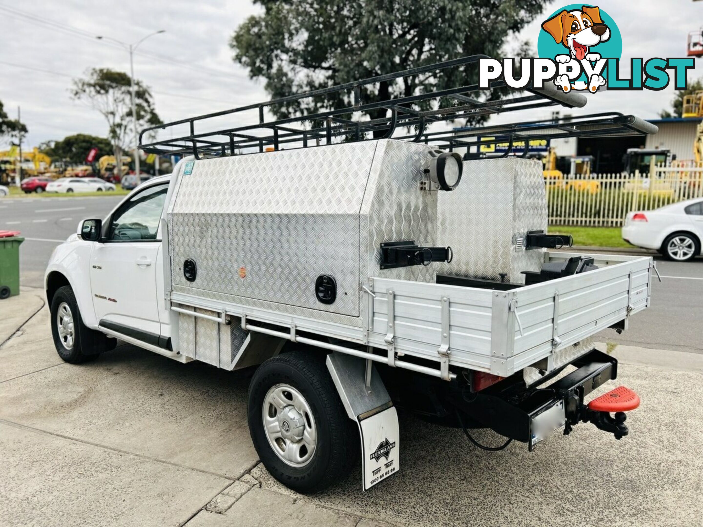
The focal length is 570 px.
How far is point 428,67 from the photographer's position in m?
2.80

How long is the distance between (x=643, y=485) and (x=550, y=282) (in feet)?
5.12

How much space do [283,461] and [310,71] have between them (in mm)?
14657

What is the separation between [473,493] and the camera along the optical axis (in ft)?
10.8

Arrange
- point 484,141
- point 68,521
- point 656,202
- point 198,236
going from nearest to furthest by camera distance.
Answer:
point 68,521, point 198,236, point 484,141, point 656,202

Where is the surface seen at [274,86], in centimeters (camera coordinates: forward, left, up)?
(1602, 214, 494)

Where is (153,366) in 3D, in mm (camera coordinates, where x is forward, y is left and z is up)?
(5562, 1914, -994)

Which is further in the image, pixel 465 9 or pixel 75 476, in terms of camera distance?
pixel 465 9

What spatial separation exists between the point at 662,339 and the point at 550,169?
21569 millimetres

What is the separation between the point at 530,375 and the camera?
118 inches

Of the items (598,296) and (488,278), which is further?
(488,278)

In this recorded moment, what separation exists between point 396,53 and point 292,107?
3.33 m

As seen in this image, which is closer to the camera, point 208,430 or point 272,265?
point 272,265

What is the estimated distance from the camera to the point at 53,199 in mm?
36031

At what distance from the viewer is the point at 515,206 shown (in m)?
4.17

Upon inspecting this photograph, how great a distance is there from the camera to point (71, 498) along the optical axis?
326 centimetres

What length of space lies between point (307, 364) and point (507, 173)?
2069mm

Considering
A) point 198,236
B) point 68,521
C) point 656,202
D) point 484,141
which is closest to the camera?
point 68,521

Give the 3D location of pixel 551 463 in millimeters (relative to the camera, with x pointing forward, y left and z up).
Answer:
(3631, -1266, -1268)

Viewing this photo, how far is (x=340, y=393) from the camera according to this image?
3.03 meters

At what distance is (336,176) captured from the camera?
3.19m

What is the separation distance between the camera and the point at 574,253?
4781 millimetres

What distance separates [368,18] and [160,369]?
36.7 feet
